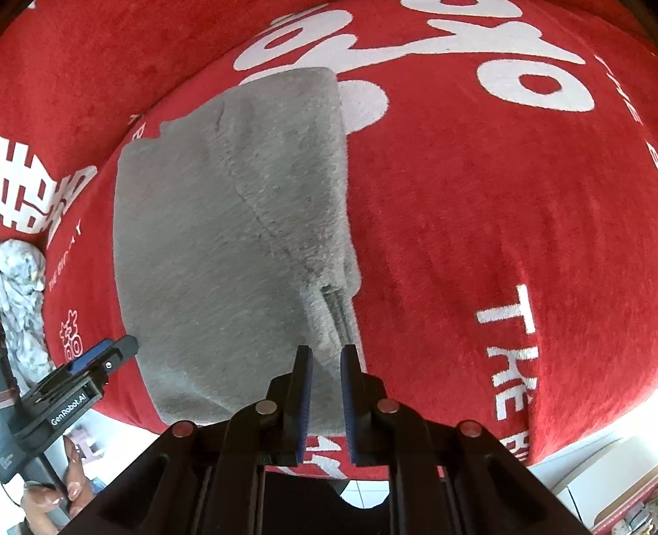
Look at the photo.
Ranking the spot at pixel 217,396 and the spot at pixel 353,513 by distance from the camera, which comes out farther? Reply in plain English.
It's the spot at pixel 353,513.
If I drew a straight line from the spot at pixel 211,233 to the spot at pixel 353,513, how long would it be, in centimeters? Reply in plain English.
~33.2 cm
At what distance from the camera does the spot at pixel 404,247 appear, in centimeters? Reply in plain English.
That's 16.5 cm.
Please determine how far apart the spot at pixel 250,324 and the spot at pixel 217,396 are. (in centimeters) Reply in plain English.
That's roughly 6.7 cm.
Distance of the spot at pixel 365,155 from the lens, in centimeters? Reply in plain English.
I'd estimate 17.5 cm.
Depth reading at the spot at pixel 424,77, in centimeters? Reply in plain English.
It's about 16.3 cm away.
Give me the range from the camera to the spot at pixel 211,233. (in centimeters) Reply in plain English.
The depth is 16.3 cm.
